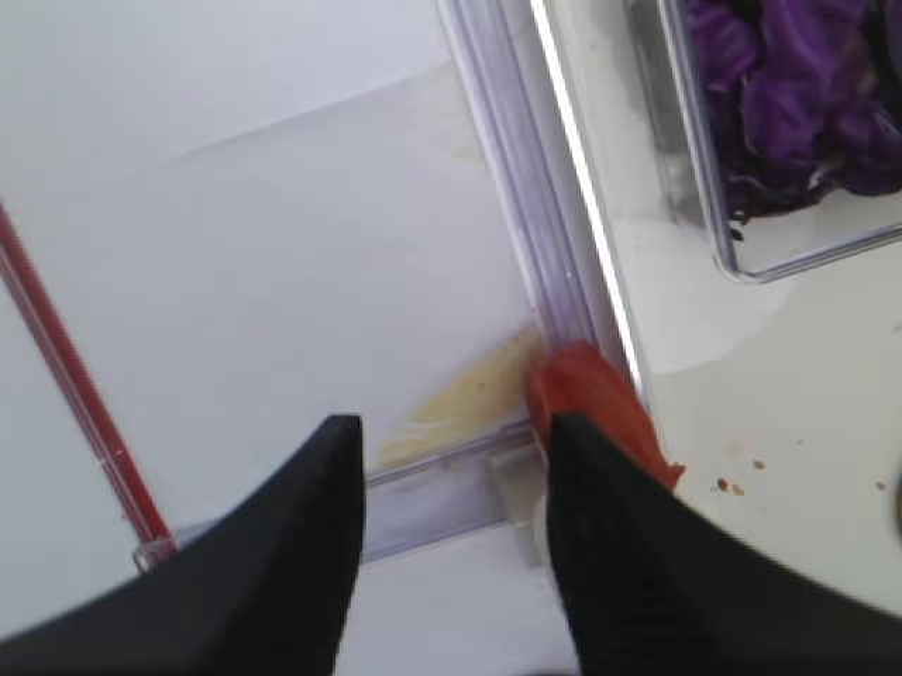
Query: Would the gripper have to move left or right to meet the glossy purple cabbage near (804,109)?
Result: Easy: right.
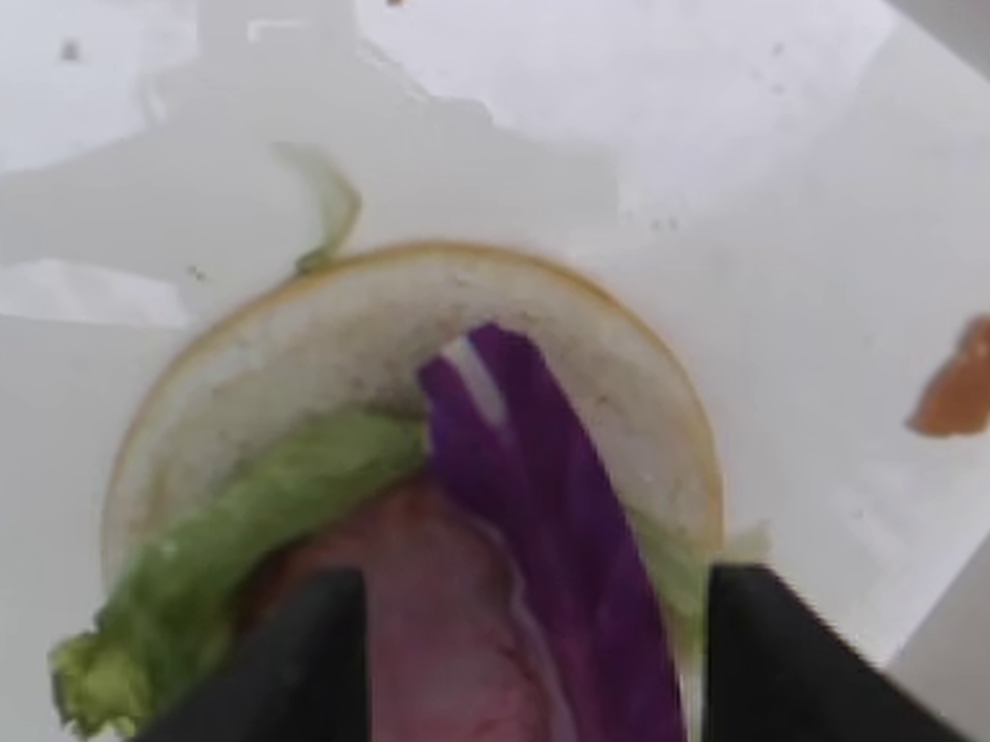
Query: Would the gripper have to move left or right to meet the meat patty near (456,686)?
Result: Easy: left.
